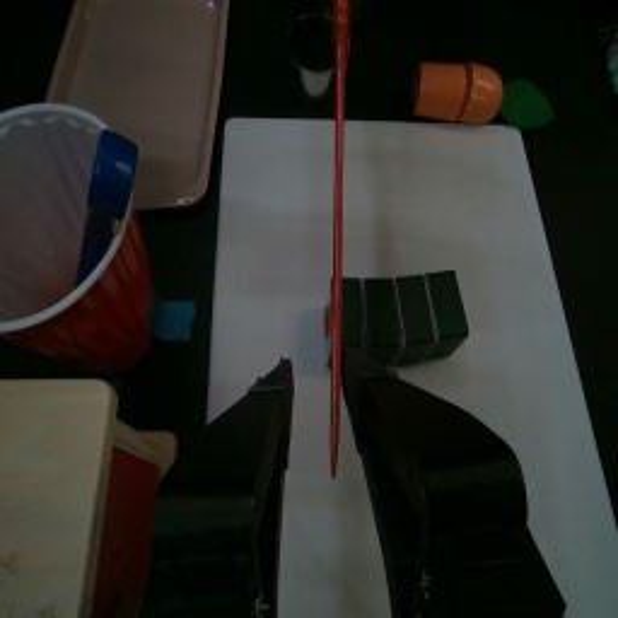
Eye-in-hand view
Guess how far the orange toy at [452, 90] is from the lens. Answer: It's about 33.5 centimeters away.
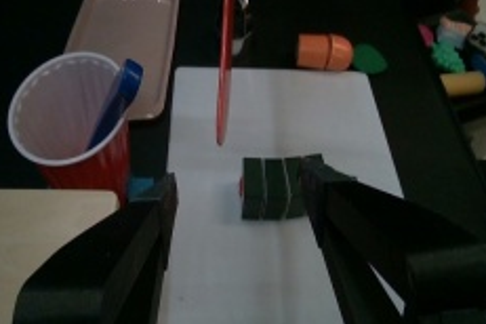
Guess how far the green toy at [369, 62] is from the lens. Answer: It's about 48.1 centimeters away.
